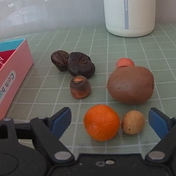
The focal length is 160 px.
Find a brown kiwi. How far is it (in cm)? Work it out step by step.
Pixel: (130, 85)
Opposite edges: (111, 74), (152, 94)
Size in the image = sqrt((152 - 111)**2 + (94 - 74)**2) = 46 px
True size ~ 5.8 cm
Distance = focal length * true size / size in the image = 160 * 5.8 / 46 = 20.2 cm
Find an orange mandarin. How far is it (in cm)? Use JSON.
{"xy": [102, 123], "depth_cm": 14.9}
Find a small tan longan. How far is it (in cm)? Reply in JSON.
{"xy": [133, 122], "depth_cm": 15.9}
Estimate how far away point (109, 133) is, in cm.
15.0
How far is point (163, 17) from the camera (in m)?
0.463
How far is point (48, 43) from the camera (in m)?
0.382
